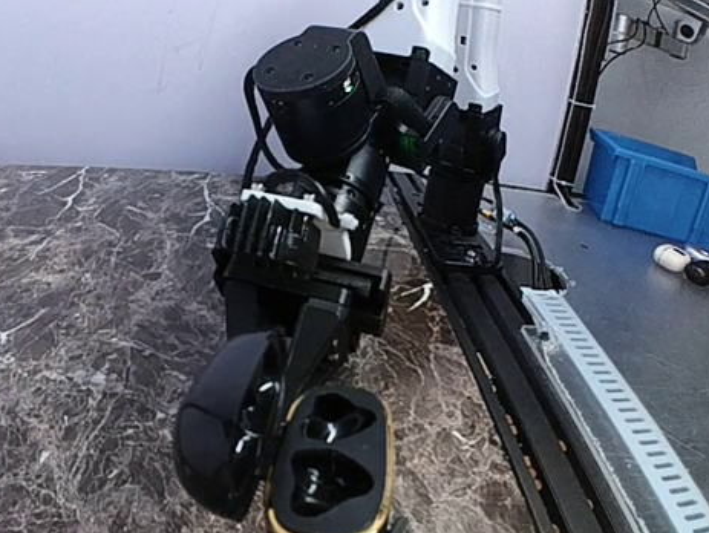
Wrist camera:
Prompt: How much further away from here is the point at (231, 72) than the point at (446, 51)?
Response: 331 mm

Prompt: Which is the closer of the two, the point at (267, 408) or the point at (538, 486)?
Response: the point at (267, 408)

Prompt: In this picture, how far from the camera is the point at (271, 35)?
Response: 663 mm

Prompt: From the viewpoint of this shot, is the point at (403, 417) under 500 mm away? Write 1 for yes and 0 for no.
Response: 1

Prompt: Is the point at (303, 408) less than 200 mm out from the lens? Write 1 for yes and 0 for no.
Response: 1

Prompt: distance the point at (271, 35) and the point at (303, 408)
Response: 660 mm

